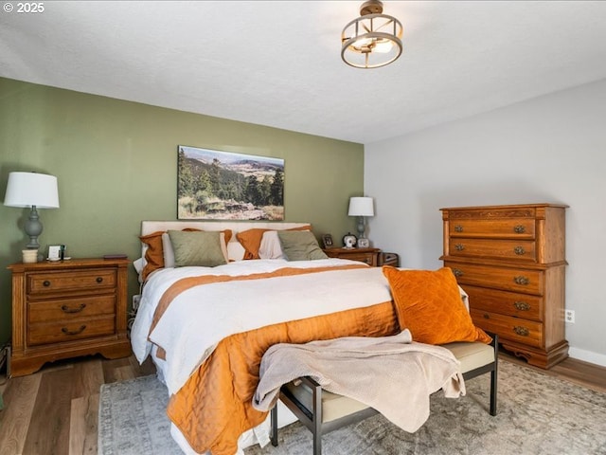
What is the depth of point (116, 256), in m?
3.01
